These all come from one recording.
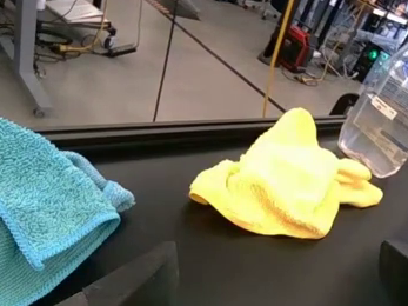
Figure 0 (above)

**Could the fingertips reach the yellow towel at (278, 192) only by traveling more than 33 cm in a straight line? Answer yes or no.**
no

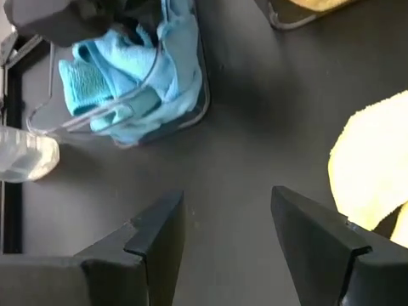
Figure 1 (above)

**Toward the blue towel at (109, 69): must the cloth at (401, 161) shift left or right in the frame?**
left

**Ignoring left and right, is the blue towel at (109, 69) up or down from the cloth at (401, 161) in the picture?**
up

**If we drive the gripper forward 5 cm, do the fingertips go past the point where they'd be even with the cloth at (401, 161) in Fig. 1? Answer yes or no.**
no

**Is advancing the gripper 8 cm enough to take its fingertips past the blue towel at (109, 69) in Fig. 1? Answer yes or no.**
no

